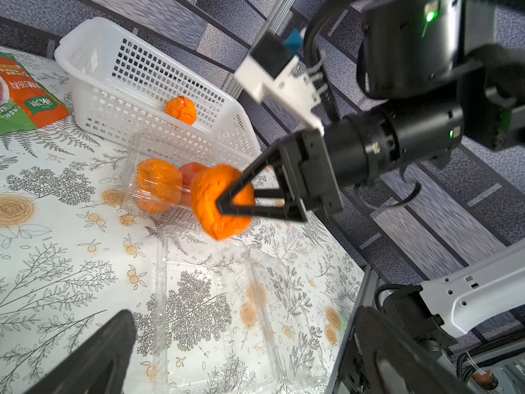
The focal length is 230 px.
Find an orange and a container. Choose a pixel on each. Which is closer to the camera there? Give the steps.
Orange: pixel (159, 182), depth ~ 31.8 cm
Container: pixel (125, 79), depth ~ 51.6 cm
Compare the depths: 31.8 < 51.6
Closer: orange
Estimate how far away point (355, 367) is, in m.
0.375
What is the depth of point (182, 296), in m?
0.292
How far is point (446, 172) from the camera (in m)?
0.573
